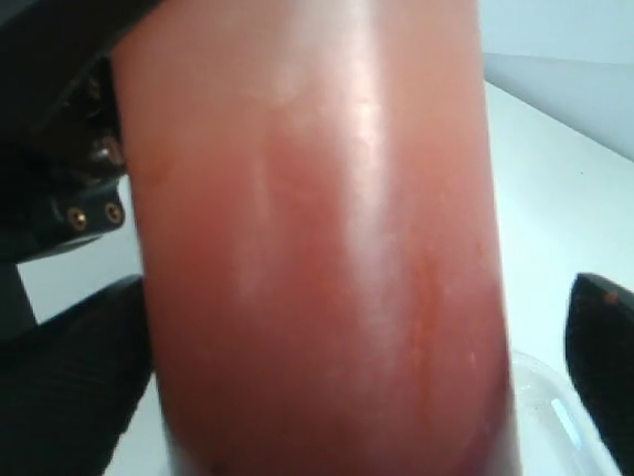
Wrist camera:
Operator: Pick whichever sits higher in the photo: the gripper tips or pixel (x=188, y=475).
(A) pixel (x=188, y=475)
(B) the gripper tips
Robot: B
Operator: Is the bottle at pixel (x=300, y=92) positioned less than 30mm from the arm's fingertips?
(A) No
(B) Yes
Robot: A
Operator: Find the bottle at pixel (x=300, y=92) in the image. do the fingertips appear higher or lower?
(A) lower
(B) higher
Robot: A
